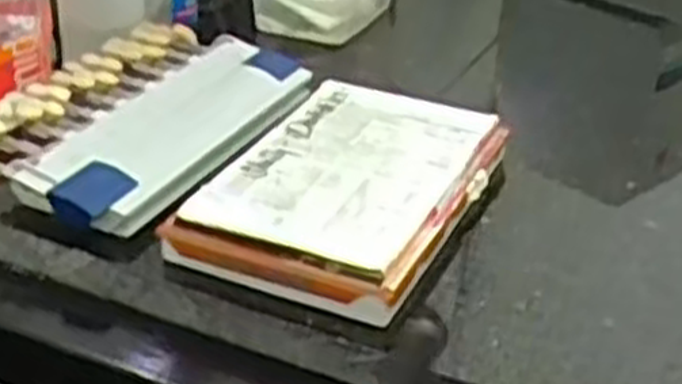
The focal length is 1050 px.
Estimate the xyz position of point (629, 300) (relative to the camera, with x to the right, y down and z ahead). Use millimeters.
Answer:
(109, 41, 404)

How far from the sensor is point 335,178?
423 millimetres

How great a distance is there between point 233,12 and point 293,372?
1.258 ft

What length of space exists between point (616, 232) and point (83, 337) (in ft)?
0.733

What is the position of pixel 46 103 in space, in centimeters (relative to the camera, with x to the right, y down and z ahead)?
(-13.1, -3.9, 46.3)

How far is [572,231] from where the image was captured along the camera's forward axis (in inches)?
17.29

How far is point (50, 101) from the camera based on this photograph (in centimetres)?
46.5

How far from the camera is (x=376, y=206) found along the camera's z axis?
408 millimetres

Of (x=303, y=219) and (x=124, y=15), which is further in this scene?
(x=124, y=15)

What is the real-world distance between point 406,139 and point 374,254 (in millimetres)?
93

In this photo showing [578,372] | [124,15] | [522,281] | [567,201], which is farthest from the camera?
[124,15]

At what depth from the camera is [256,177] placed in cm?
42.3

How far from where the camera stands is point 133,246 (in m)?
0.423

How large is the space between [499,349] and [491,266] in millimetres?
50

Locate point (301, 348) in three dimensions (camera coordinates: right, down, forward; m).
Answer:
(-0.014, 0.056, 0.378)

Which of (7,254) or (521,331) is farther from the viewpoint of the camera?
(7,254)

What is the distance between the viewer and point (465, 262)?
1.368ft

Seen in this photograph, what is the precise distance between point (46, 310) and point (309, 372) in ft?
0.394

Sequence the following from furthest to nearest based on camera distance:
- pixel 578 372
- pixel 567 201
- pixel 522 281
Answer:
pixel 567 201 > pixel 522 281 > pixel 578 372

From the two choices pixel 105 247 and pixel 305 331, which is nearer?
pixel 305 331

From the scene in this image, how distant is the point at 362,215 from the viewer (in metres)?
0.405

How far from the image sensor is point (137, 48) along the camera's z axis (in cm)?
52.4

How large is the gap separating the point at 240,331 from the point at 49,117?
143mm
